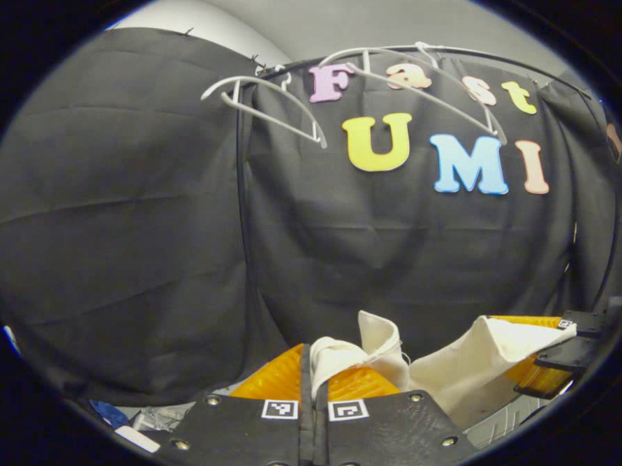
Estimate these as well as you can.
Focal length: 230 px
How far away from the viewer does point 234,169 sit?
Its depth is about 967 millimeters.
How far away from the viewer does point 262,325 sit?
Its depth is about 1047 millimeters.
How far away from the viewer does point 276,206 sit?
Its depth is about 966 millimeters.
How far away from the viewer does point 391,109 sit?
Its depth is about 821 millimeters.
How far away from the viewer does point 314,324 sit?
Its depth is about 974 millimeters.
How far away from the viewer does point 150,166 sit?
Its depth is about 618 millimeters.
